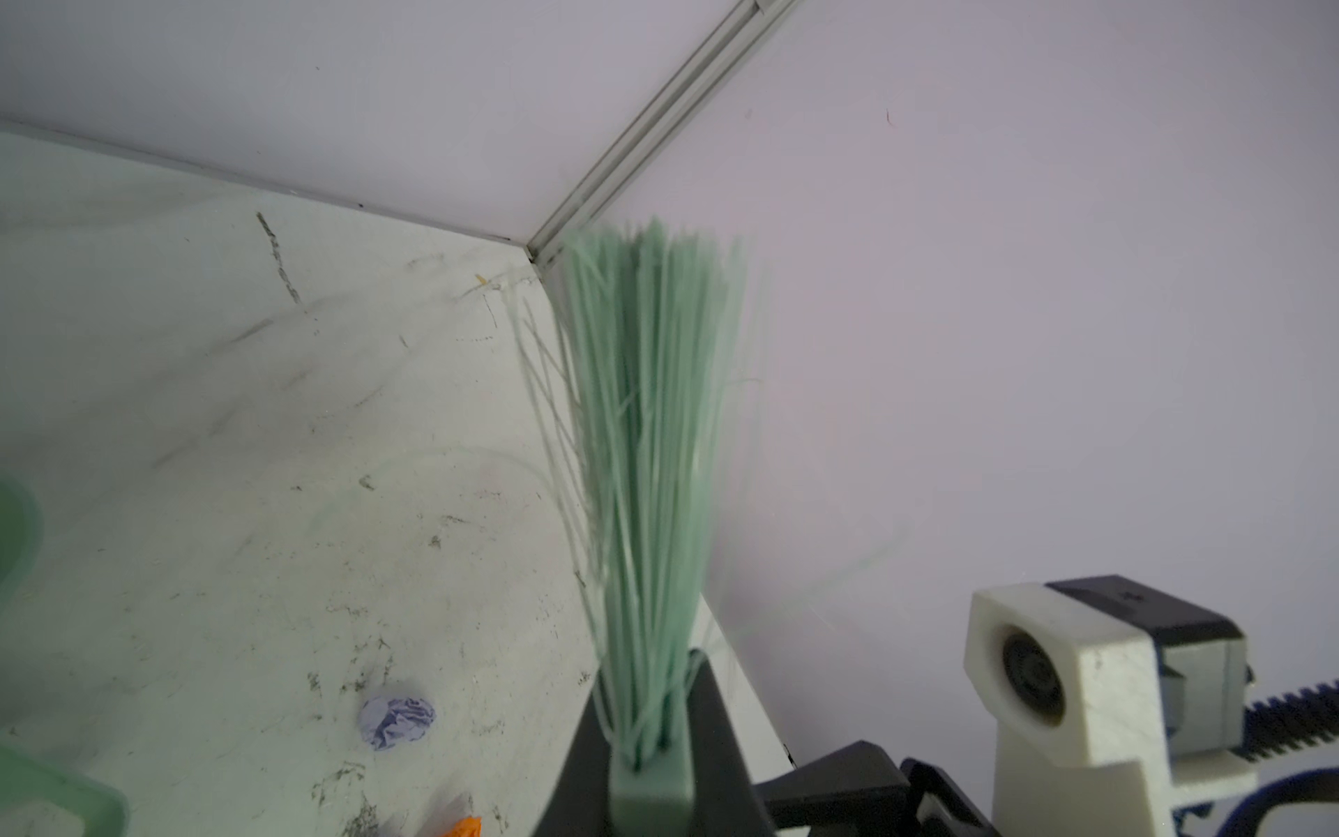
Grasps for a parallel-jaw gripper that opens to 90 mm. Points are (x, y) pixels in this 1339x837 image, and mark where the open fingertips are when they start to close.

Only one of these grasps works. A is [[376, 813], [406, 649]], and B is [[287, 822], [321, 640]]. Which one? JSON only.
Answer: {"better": "A", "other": "misses"}

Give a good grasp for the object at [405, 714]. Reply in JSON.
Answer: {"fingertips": [[384, 781], [404, 675]]}

